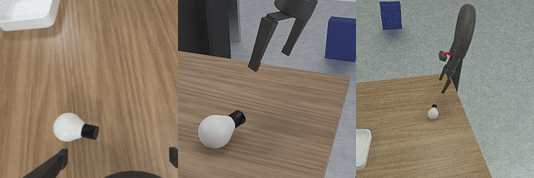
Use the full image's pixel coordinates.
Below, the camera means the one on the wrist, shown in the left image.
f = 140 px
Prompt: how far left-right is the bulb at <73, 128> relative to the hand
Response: left by 0.07 m

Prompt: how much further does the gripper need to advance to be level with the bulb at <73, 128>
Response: 0.09 m

